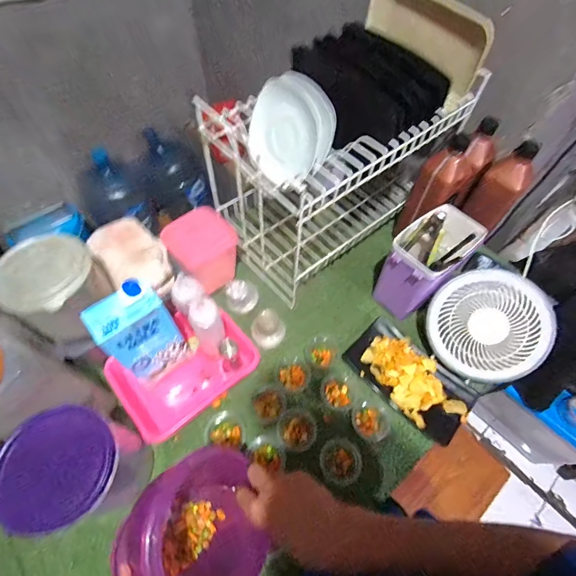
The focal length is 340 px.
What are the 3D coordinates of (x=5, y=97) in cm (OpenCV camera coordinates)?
(-103.9, -70.1, 125.7)

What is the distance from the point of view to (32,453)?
1.293 ft

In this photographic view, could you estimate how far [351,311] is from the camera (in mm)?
705

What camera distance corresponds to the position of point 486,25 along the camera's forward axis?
0.494 m

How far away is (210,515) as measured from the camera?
0.439 m

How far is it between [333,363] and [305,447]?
15.6 centimetres

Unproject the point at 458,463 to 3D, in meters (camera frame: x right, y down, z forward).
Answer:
(0.606, 0.625, 1.214)

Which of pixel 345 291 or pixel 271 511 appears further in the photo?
pixel 345 291

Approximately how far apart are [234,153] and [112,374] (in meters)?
0.416

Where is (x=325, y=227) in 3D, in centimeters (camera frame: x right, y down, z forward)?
(8.3, -13.3, 74.9)

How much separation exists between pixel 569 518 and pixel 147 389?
5.896 feet

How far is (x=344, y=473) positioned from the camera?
1.717ft

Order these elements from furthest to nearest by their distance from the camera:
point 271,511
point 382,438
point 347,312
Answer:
point 347,312 > point 382,438 > point 271,511

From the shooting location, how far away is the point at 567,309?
1065 millimetres

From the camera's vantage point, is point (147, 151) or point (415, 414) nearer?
point (415, 414)

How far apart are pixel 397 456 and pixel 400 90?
56.6 cm

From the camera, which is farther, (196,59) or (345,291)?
(196,59)

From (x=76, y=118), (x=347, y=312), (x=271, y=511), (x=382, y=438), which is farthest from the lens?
(x=76, y=118)

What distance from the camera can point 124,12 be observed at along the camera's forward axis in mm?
1274

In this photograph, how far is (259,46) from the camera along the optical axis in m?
1.151

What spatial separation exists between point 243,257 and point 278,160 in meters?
0.254

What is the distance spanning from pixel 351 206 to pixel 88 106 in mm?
1263

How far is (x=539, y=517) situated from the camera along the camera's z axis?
1414mm
